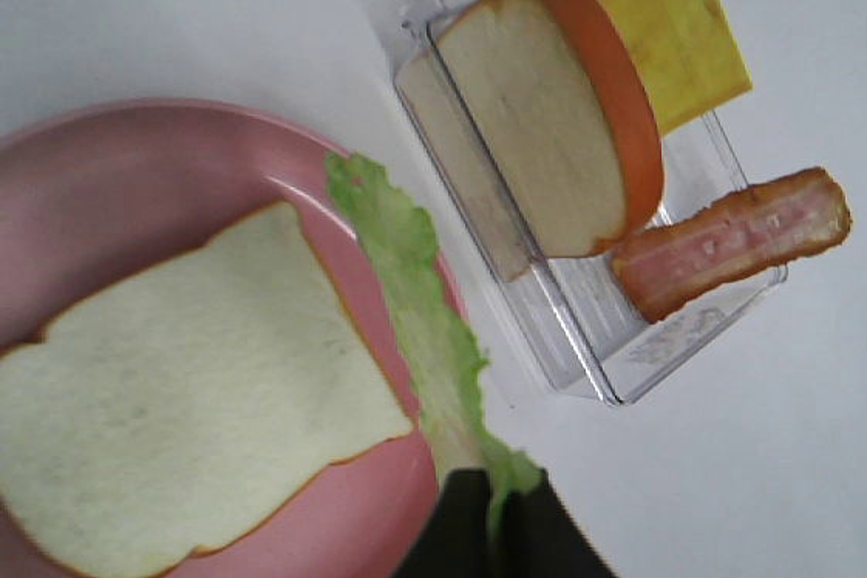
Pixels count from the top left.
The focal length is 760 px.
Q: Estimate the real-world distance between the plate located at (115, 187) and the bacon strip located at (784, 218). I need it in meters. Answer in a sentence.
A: The bacon strip located at (784, 218) lies at a distance from the plate located at (115, 187) of about 0.30 meters.
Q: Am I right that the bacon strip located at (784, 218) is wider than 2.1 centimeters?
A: yes
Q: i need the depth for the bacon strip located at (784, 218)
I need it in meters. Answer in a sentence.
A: From the lens, the bacon strip located at (784, 218) is about 0.38 meters away.
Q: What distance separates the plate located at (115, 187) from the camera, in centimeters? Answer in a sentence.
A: From the lens, the plate located at (115, 187) is about 28 centimeters away.
